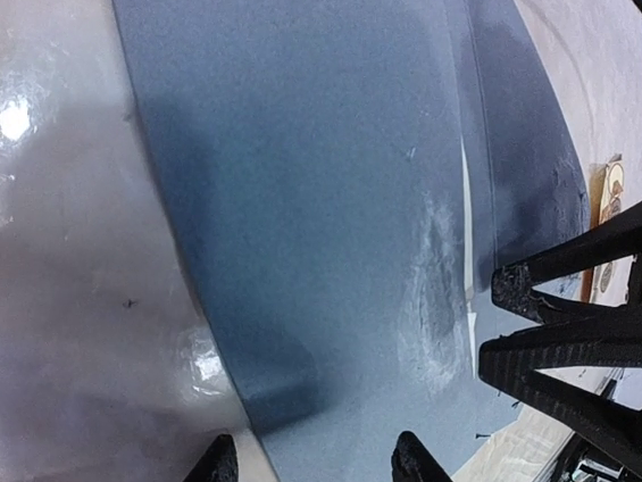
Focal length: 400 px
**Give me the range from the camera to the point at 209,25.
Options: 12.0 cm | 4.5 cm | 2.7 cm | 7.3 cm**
7.3 cm

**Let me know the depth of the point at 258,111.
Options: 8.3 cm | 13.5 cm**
8.3 cm

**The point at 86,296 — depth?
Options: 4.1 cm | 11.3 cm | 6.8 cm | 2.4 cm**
6.8 cm

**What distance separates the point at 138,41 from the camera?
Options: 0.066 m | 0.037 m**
0.066 m

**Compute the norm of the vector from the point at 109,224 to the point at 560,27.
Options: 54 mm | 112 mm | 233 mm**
233 mm

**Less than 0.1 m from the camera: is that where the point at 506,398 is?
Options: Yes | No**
No

